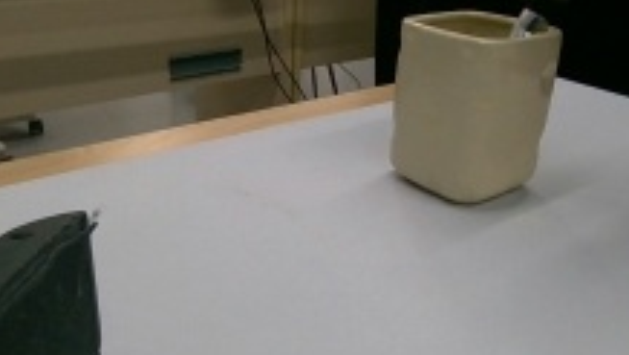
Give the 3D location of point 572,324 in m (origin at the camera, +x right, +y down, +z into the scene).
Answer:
(0.123, 0.070, 0.297)

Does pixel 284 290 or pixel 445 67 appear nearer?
pixel 284 290

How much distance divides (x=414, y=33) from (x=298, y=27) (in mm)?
1416

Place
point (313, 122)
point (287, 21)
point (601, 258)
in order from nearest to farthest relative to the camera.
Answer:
point (601, 258)
point (313, 122)
point (287, 21)

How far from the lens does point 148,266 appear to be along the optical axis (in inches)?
13.05

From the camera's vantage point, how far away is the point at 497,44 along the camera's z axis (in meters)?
0.36

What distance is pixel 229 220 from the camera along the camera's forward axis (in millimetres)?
382

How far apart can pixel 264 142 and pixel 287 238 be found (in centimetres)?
15.1

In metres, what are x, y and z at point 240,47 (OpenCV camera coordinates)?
(-0.198, -0.348, 1.699)

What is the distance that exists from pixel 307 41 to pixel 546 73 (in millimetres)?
1459

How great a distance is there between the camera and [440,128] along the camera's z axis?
1.296 ft

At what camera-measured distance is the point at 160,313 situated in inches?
11.62

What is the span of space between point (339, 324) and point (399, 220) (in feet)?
0.37

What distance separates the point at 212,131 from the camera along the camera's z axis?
58.0 cm

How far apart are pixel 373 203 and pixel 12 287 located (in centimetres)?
34.3

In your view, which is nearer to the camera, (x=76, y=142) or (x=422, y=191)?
(x=422, y=191)

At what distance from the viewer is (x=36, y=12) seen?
1.37 metres

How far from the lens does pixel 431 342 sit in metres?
0.28

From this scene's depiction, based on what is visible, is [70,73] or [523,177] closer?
[523,177]

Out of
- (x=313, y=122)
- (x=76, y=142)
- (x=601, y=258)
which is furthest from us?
(x=76, y=142)

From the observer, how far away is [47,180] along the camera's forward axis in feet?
1.38

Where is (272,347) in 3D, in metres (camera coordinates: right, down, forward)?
(-0.019, 0.076, 0.275)

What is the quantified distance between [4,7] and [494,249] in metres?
1.29
